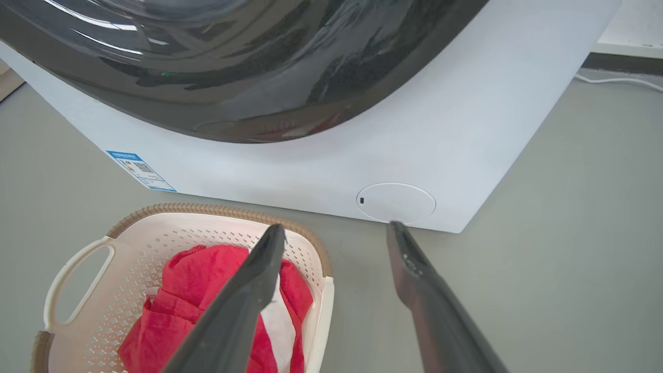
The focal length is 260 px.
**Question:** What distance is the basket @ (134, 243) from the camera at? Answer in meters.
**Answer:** It's about 0.345 m away.

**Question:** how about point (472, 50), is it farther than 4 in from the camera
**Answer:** Yes

